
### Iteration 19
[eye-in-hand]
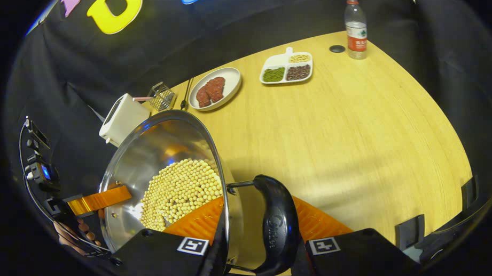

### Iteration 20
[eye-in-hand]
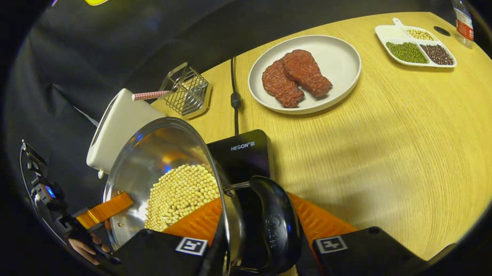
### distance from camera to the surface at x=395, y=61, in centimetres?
roughly 18.5 centimetres

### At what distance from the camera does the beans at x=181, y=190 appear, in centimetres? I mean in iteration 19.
roughly 21.1 centimetres

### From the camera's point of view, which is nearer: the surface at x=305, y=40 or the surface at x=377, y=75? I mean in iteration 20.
the surface at x=377, y=75

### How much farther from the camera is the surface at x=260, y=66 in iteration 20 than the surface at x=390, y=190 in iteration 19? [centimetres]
10.5 centimetres

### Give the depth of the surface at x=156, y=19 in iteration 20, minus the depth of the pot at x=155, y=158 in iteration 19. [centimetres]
6.2 centimetres

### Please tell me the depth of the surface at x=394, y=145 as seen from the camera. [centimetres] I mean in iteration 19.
roughly 24.0 centimetres

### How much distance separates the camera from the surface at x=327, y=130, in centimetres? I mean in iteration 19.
roughly 33.0 centimetres

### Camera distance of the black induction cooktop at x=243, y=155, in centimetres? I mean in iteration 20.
roughly 20.3 centimetres

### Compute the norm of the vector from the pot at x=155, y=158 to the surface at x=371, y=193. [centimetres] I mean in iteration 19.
roughly 37.2 centimetres

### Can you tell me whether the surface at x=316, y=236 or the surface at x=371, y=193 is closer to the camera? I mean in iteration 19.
the surface at x=316, y=236

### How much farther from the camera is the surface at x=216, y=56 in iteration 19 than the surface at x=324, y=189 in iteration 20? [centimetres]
46.6 centimetres

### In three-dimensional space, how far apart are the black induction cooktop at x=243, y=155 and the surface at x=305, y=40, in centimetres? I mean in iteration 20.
roughly 29.9 centimetres

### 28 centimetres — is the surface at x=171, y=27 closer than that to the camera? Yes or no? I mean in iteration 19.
no

